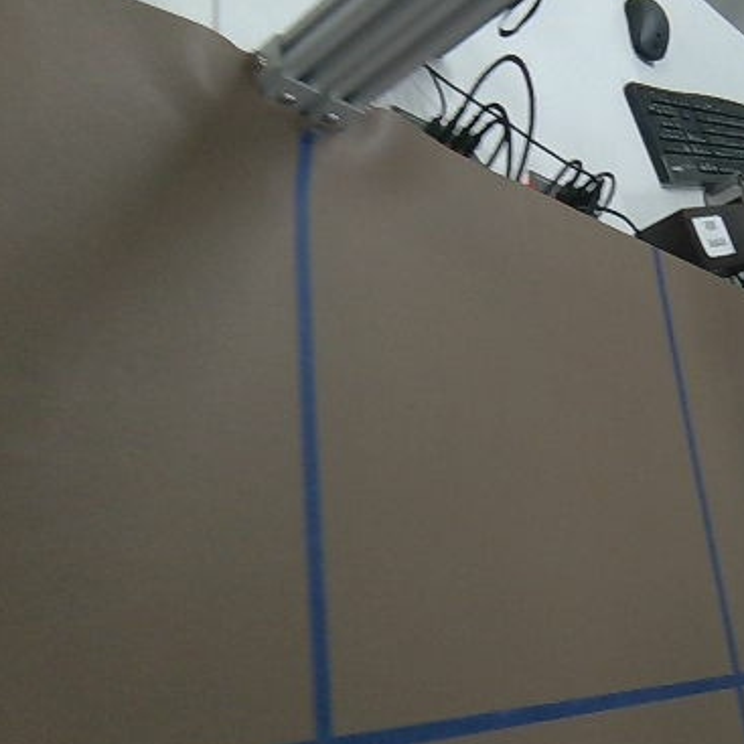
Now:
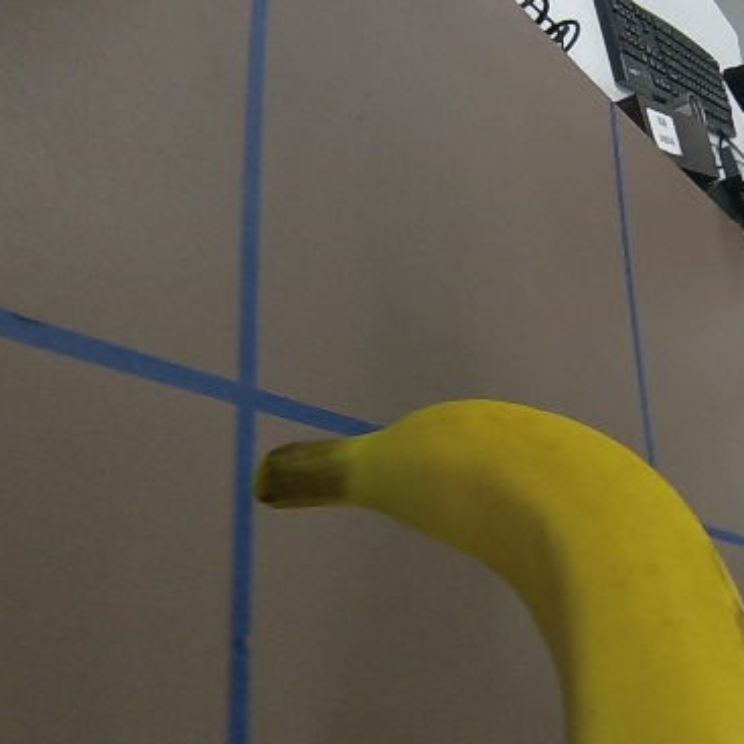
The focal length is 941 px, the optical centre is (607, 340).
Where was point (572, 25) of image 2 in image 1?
[608, 177]
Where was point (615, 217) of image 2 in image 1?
[665, 373]
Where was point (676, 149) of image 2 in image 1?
[727, 247]
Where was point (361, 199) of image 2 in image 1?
[412, 489]
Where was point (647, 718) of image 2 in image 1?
out of view
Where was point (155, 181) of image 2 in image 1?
[219, 573]
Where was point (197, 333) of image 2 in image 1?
[274, 707]
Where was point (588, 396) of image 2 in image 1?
[655, 584]
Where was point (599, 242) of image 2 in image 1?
[651, 409]
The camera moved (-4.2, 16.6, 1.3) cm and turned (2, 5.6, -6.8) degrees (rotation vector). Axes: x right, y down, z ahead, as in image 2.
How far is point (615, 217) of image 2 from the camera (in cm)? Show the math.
In image 1: (665, 373)
Lens distortion: small
Without the rotation = (665, 373) rotated by (-2, -5.6, 6.8) degrees = (567, 407)
Disparity in y = 407 - 217 = 190 px
Pixels from centre = 407 - 340 = 67 px
Depth = (focal length * move down - pixels from centre * move ahead) / disparity = (941 * 16.6 - 67 * 1.3) / 190 = (15620.6 - 87.1) / 190 = 15533.5 / 190 = 81.8 cm
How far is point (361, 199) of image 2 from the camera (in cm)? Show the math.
In image 1: (412, 489)
Lens distortion: small
Without the rotation = (412, 489) rotated by (-2, -5.6, 6.8) degrees = (294, 497)
Disparity in y = 497 - 199 = 298 px
Pixels from centre = 497 - 340 = 157 px
Depth = (focal length * move down - pixels from centre * move ahead) / disparity = (941 * 16.6 - 157 * 1.3) / 298 = (15620.6 - 204.1) / 298 = 15416.5 / 298 = 51.7 cm
